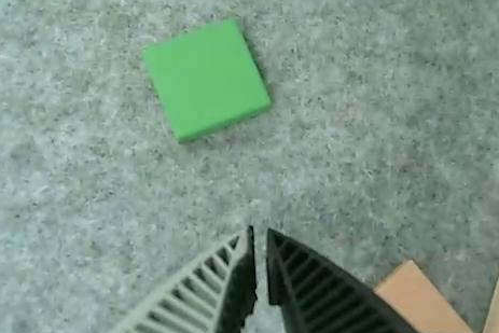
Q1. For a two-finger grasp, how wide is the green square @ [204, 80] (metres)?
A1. 0.036 metres.

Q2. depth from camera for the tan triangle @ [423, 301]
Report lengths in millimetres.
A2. 166 millimetres.

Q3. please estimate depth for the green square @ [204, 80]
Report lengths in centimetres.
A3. 17.2 centimetres.

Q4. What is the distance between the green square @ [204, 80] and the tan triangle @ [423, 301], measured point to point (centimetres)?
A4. 10.7 centimetres.

